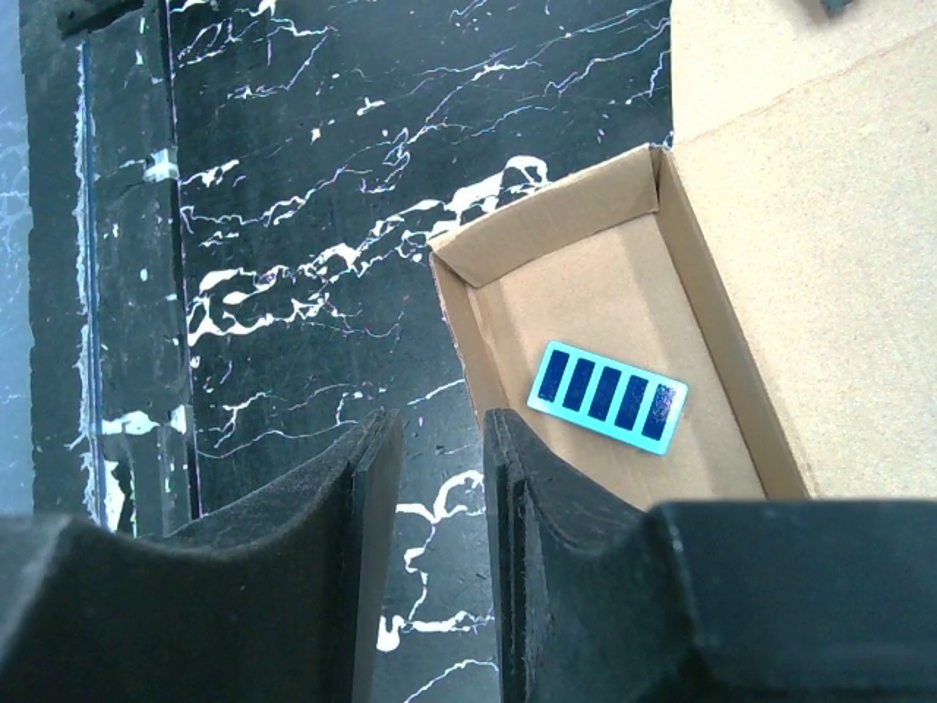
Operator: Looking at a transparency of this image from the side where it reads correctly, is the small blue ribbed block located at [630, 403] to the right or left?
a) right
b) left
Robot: a
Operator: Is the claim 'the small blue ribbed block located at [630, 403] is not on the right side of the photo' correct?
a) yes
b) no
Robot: b
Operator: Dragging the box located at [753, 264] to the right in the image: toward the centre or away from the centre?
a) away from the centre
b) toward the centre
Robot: a
